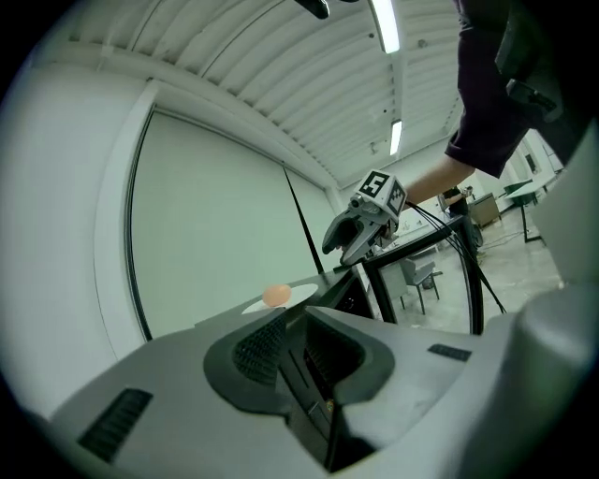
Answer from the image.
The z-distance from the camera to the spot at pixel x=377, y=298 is 356 mm.
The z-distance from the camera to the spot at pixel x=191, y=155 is 785 mm.
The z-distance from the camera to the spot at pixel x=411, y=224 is 2976 mm.
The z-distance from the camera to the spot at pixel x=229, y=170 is 1073 mm.
